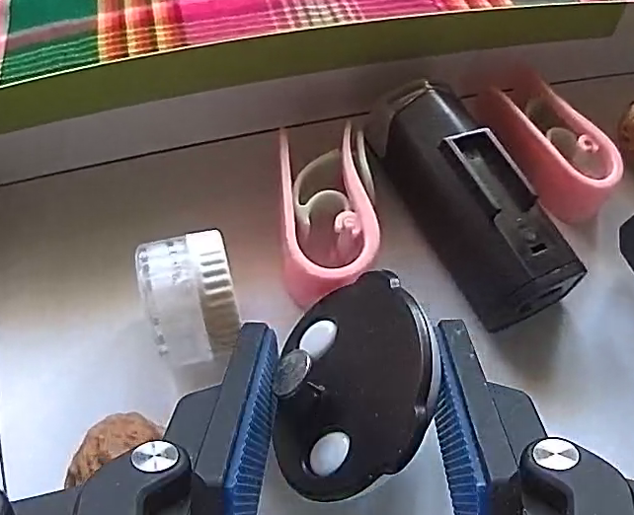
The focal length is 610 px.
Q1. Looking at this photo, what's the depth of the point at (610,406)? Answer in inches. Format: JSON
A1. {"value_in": 5.3}

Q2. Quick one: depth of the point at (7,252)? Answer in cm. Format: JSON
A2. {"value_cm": 14.5}

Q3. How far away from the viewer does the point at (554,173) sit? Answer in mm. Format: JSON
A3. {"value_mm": 154}

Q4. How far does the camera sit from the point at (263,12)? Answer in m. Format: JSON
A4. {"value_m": 0.203}

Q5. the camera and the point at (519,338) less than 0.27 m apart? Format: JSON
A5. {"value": true}

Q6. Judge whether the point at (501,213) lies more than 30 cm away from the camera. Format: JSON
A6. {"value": false}

